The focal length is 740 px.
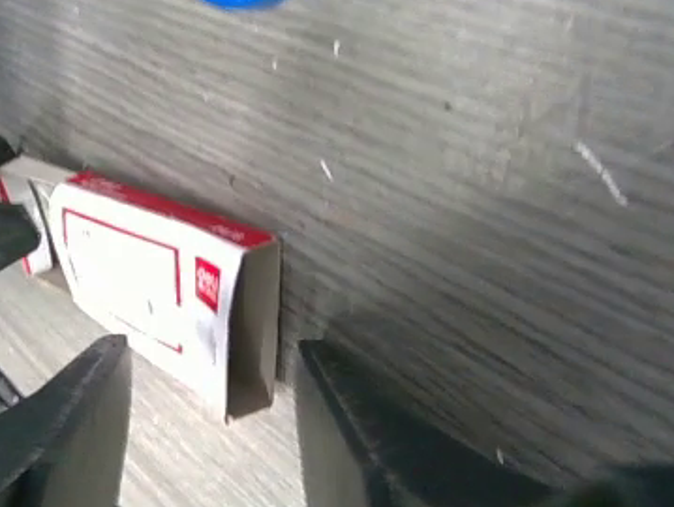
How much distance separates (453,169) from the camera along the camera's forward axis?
0.117 metres

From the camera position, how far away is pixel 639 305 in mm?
104

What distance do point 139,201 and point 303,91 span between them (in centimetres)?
5.3

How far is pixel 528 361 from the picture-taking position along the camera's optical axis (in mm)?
118

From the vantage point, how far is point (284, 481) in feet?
0.569

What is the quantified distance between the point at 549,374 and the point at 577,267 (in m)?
0.018

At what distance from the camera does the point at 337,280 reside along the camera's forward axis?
142 mm

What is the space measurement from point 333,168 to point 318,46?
0.84 inches

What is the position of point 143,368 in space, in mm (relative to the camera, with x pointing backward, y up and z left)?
(-206, -33, 55)

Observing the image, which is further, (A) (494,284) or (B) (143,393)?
(B) (143,393)

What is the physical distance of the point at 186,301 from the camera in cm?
15.4

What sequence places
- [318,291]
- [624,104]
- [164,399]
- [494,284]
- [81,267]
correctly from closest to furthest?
[624,104], [494,284], [318,291], [81,267], [164,399]

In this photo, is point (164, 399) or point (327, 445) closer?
point (327, 445)

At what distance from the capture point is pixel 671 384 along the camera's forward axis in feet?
0.343

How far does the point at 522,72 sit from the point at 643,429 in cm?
5.2

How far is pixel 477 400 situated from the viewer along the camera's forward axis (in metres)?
0.127

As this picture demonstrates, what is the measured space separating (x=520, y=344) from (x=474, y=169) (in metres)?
0.028

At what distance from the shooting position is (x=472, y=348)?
12.5 cm

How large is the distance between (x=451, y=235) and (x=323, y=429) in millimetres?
37

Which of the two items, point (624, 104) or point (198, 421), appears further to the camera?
point (198, 421)

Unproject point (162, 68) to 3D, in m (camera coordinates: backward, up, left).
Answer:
(-0.159, 0.041, 0.038)

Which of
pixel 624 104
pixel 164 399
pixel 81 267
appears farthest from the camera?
pixel 164 399

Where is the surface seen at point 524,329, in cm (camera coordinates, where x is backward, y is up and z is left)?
(-11.7, -1.2, -2.8)
